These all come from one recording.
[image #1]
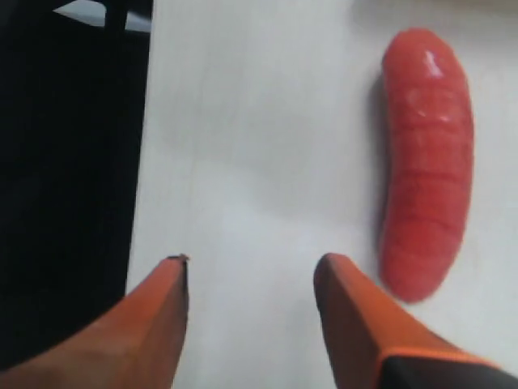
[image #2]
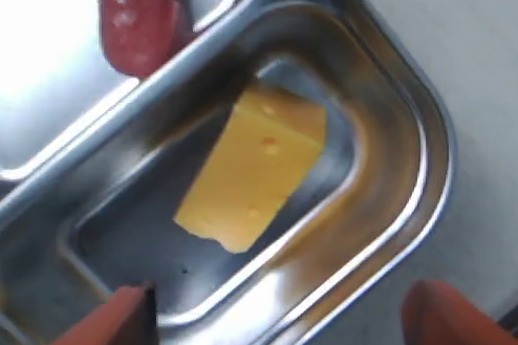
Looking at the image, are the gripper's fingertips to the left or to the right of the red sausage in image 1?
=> Left
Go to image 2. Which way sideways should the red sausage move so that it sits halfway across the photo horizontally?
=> Right
